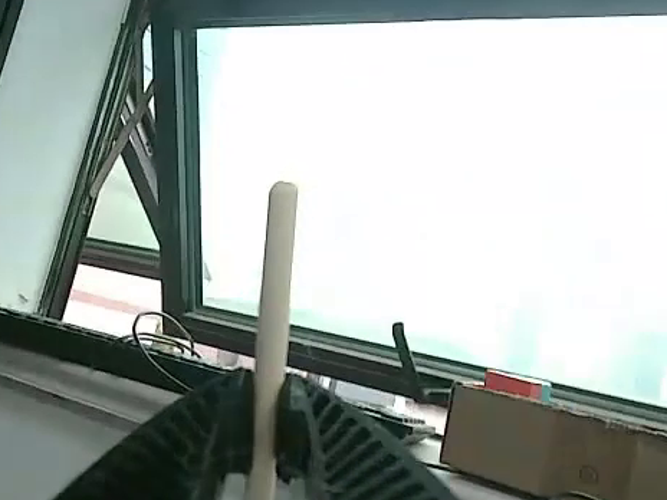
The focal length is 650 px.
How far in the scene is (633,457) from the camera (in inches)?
13.62

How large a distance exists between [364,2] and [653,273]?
0.45 meters

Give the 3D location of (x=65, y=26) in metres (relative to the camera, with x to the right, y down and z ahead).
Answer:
(-0.320, -0.267, 0.771)

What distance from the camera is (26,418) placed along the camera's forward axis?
21.89 inches

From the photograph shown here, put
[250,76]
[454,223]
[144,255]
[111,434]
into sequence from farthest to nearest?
1. [144,255]
2. [250,76]
3. [454,223]
4. [111,434]

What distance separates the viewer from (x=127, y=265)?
113.6cm

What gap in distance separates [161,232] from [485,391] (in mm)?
652

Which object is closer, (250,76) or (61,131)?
(61,131)

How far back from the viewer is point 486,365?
2.525 feet

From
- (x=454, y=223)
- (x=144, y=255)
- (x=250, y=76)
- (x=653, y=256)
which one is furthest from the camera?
(x=144, y=255)

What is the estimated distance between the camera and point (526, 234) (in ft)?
2.48

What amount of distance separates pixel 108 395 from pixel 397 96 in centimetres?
49.7

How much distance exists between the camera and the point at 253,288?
90.7 cm

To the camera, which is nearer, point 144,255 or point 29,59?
point 29,59

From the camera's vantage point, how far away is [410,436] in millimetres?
413

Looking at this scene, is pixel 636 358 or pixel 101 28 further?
pixel 101 28

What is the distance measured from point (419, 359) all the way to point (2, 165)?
52.7 centimetres

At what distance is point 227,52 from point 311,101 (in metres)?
0.14

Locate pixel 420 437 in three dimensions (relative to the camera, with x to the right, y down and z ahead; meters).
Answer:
(0.058, 0.124, 0.430)

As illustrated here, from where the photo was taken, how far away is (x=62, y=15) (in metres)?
0.76

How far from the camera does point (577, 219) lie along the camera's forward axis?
738 mm

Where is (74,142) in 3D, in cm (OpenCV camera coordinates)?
(-32.5, -13.4, 80.2)

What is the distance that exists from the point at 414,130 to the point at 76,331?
1.534 feet
